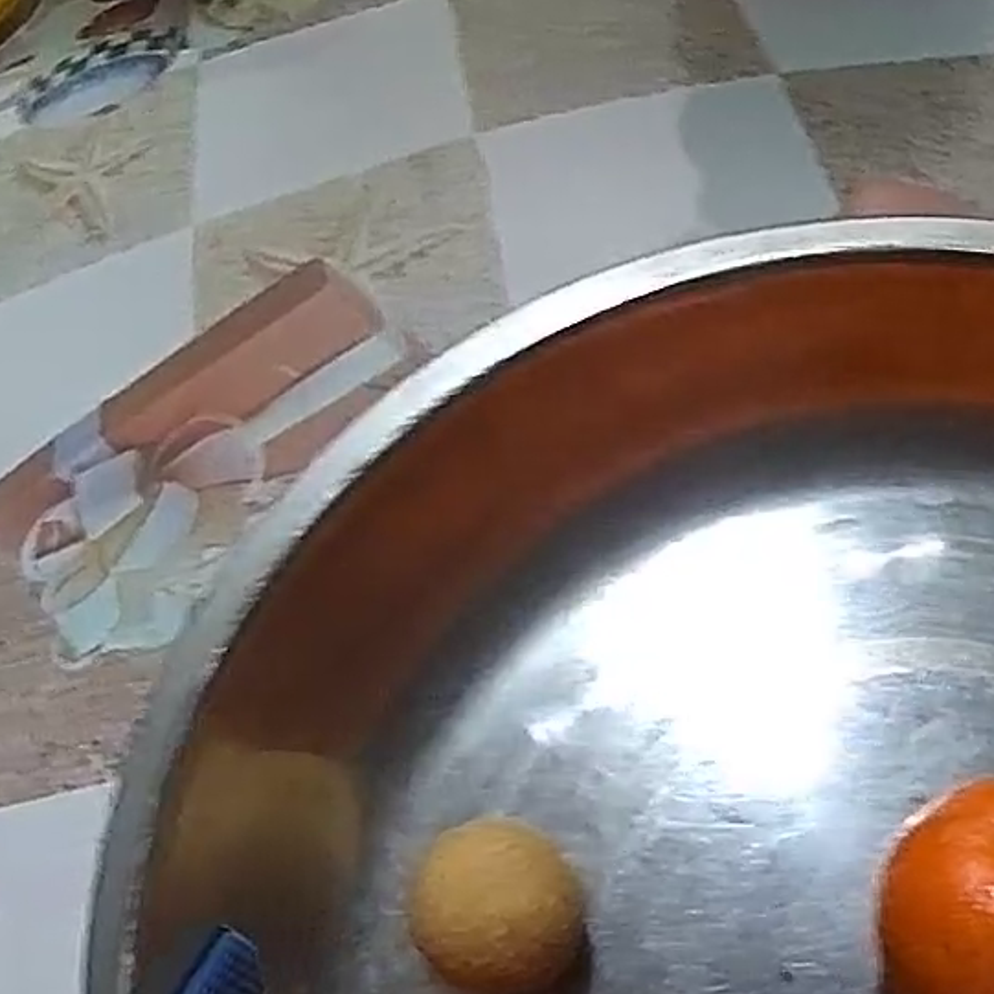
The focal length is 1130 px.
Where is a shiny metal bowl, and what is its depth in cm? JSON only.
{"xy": [746, 548], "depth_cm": 18.6}
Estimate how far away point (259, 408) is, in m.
0.206
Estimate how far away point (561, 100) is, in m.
0.228
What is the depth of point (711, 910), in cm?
16.7
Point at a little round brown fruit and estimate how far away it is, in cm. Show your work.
Position in the image: (491, 904)
Edge pixels: (496, 816), (496, 993)
Apparent size = 993 - 816 = 177 px
Physical size ≈ 2.5 cm
Depth = focal length × physical size / apparent size = 1130 × 2.5 / 177 = 16.0 cm
